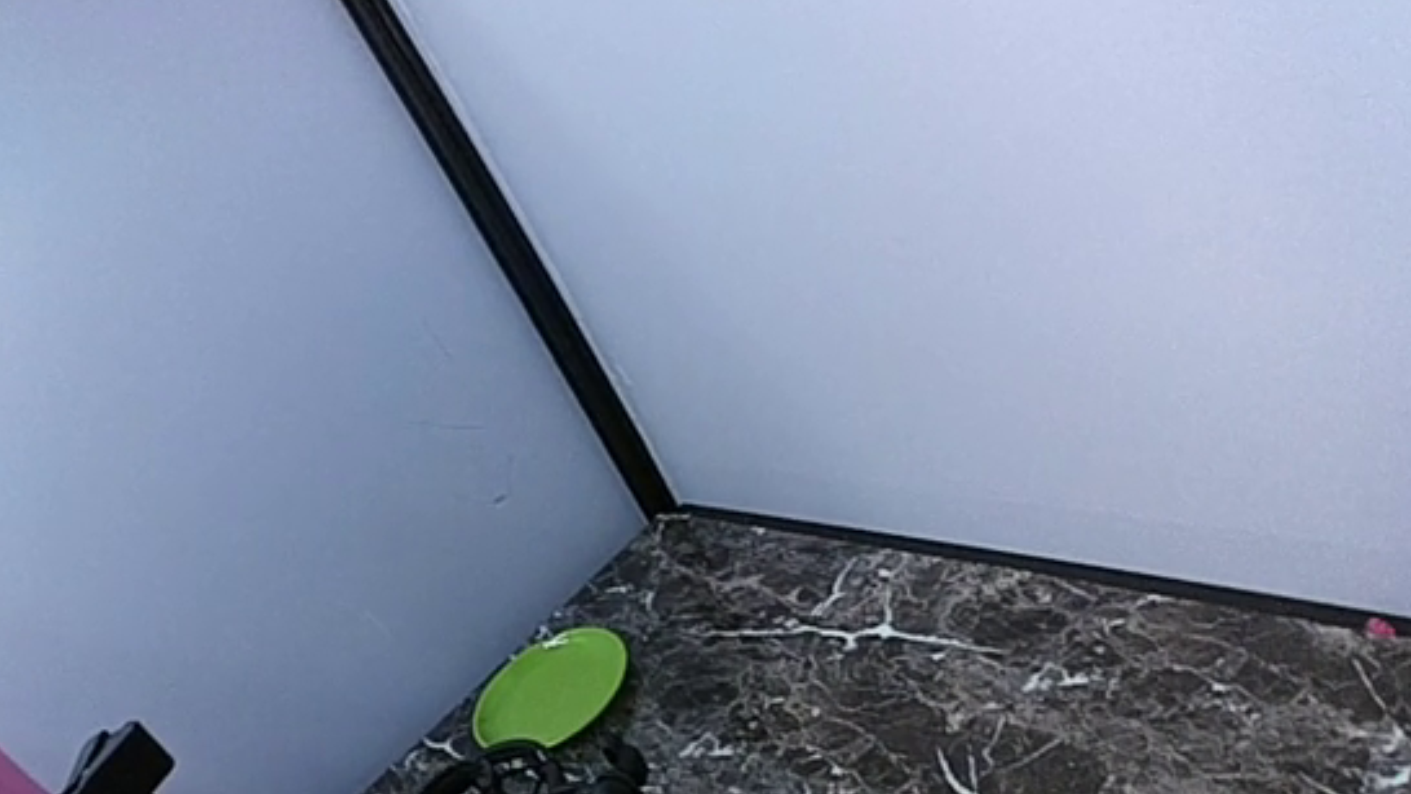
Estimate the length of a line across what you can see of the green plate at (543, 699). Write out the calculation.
Physical size ≈ 15.0 cm
Opposite edges: (476, 736), (623, 648)
Size in the image = √((623 - 476)² + (736 - 648)²) = 171 px
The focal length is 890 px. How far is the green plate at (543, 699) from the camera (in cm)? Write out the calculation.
Distance from the camera = focal length · physical size / size in the image = 890 · 15.0 / 171 = 78.1 cm
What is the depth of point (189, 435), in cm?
72.5
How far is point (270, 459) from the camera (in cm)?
76.8
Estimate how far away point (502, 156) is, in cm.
79.2
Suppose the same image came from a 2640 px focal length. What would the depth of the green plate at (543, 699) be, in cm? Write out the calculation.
Distance from the camera = focal length · physical size / size in the image = 2640 · 15.0 / 171 = 231.6 cm
